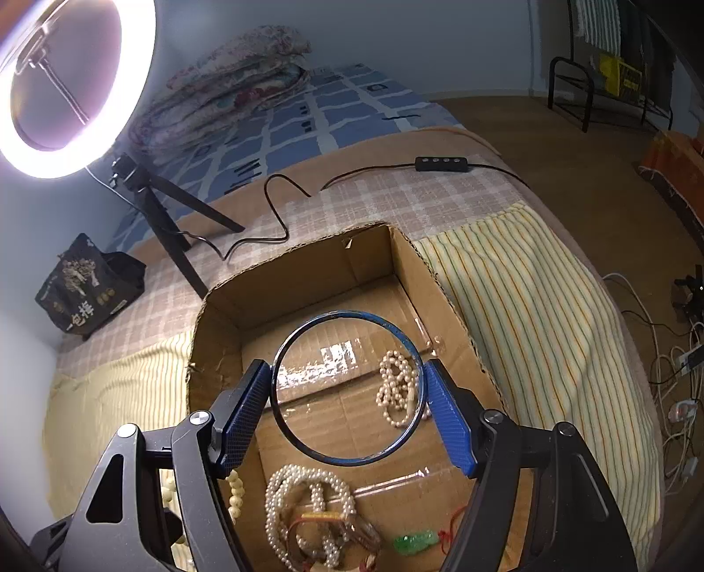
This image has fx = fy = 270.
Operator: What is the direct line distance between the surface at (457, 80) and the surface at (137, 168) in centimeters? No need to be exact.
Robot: About 169 cm, straight-line.
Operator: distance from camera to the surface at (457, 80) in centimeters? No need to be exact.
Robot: Its depth is about 113 cm.
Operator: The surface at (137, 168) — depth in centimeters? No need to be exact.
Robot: About 21 cm from the camera.
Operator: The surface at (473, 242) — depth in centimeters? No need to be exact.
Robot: Close to 23 cm.
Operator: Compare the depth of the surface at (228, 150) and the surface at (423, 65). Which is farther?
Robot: Probably the surface at (423, 65).
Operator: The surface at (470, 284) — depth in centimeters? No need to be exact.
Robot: Looks like 21 cm.
